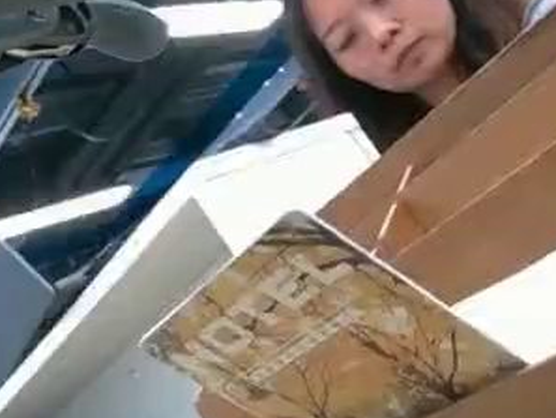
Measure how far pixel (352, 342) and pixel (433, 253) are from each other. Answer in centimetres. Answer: 8.6cm.
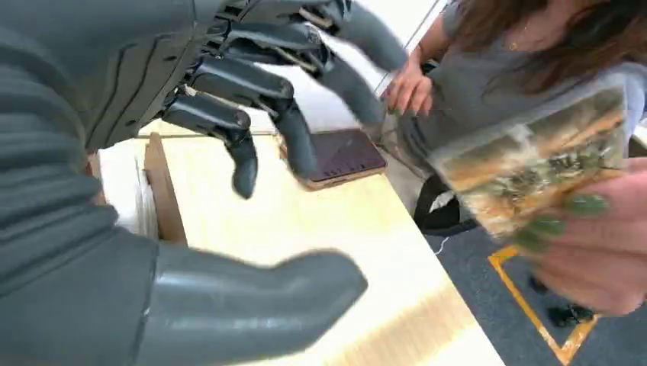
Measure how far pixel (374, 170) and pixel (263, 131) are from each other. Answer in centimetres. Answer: 16.7cm.
